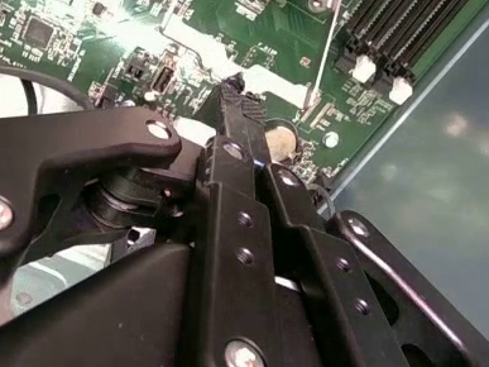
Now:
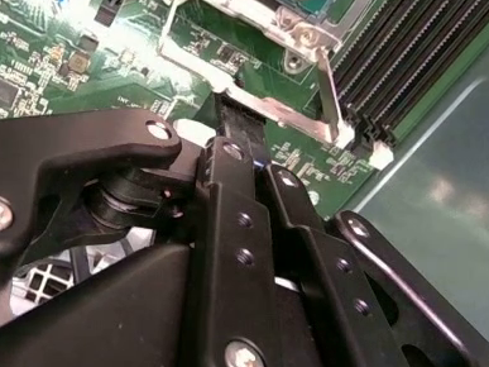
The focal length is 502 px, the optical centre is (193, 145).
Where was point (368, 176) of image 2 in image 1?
[386, 116]
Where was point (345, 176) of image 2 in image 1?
[364, 117]
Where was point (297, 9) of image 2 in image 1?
out of view
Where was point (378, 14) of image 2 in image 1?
out of view
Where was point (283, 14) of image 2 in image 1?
out of view
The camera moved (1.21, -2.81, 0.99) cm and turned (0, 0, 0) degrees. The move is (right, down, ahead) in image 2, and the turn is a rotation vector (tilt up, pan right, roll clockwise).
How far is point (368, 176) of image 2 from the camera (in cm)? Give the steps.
In image 1: (386, 116)
Lens distortion: small
Corrected for the turn = (386, 116) rotated by (0, 0, 0) degrees = (386, 116)
Disparity in y = 116 − 176 = -60 px
Pixels from centre = 116 − 145 = -29 px
Depth = (focal length × move down − pixels from centre × move ahead) / disparity = (502 × (-2.81) − (-29) × 0.99) / (-60) = (-1410.62 − (-28.71)) / (-60) = -1381.91 / (-60) = 23.0 cm
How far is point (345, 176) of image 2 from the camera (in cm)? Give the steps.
In image 1: (364, 117)
Lens distortion: small
Corrected for the turn = (364, 117) rotated by (0, 0, 0) degrees = (364, 117)
Disparity in y = 117 − 176 = -59 px
Pixels from centre = 117 − 145 = -28 px
Depth = (focal length × move down − pixels from centre × move ahead) / disparity = (502 × (-2.81) − (-28) × 0.99) / (-59) = (-1410.62 − (-27.72)) / (-59) = -1382.9 / (-59) = 23.4 cm
